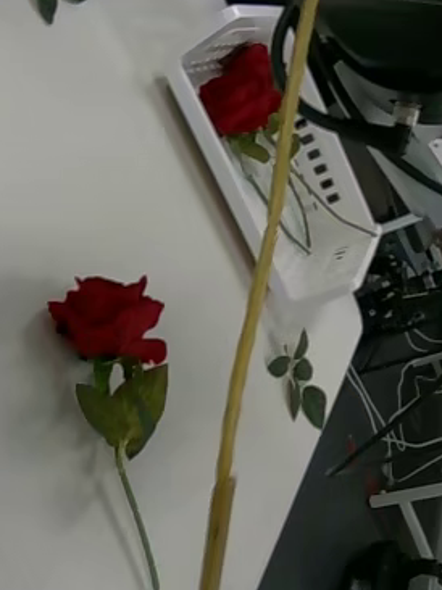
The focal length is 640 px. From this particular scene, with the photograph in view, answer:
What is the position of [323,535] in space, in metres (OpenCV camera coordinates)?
(0.398, 0.940, 2.397)

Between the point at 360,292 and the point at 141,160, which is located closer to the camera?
the point at 141,160

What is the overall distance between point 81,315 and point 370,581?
2.212 meters

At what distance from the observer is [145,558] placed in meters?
0.486

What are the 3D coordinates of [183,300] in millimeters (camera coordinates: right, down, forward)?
(-39, 6, 654)

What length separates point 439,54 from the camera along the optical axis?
20.8cm

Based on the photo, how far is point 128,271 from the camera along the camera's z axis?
1.942 ft

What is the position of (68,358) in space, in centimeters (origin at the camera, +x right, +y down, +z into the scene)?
(-11.7, 4.9, 48.8)

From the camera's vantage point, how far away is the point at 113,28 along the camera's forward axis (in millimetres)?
716

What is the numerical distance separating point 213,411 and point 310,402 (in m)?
0.234

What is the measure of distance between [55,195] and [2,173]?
53 mm

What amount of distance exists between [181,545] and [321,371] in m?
0.435

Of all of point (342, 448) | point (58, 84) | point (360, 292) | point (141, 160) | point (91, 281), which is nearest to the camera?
point (91, 281)

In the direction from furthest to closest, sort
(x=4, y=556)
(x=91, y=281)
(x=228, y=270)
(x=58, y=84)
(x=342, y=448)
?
(x=342, y=448) > (x=228, y=270) > (x=58, y=84) > (x=91, y=281) > (x=4, y=556)

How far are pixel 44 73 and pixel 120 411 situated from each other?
31.7cm

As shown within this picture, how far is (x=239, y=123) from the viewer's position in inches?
31.51

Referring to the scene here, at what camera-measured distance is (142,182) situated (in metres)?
0.662

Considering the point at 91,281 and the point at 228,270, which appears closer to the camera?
the point at 91,281

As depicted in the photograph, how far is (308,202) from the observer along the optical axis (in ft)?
3.274

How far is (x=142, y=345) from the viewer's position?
0.485 metres

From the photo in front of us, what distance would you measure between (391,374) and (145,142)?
10.334 feet

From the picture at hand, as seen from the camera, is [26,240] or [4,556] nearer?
[4,556]

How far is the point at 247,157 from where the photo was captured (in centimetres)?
89.0
